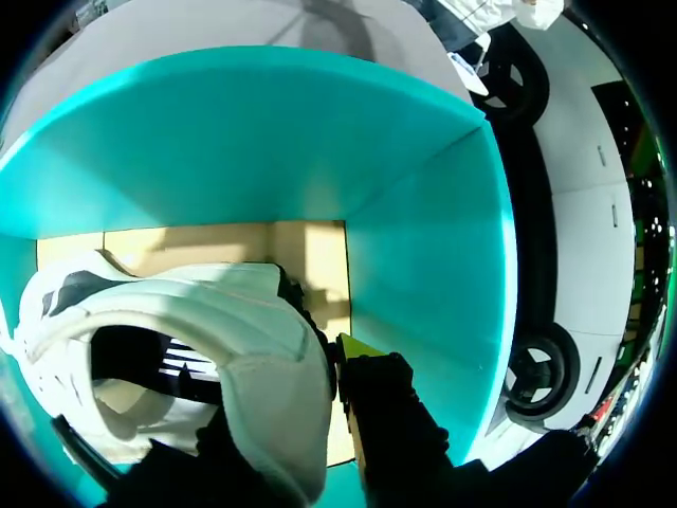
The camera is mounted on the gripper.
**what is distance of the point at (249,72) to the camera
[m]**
0.035 m

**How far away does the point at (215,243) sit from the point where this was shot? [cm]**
14.8 cm

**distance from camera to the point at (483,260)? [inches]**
2.5 in

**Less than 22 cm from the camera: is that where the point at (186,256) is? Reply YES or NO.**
YES

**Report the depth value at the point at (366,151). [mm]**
78 mm

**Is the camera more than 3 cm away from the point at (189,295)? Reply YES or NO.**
YES

